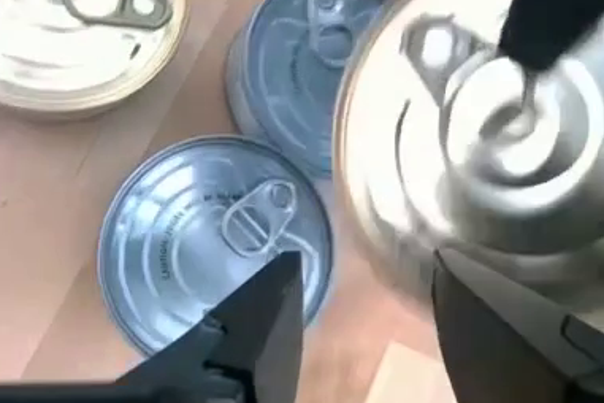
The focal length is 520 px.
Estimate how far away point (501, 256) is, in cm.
11.3
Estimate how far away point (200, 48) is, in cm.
21.8
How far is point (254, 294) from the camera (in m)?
0.085
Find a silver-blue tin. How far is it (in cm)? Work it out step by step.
Pixel: (217, 207)
Opposite edges: (98, 262), (327, 214)
Size in the image = sqrt((327 - 98)^2 + (262 - 214)^2) = 234 px
Actual size ≈ 8.5 cm
Depth = focal length * actual size / size in the image = 520 * 8.5 / 234 = 18.9 cm
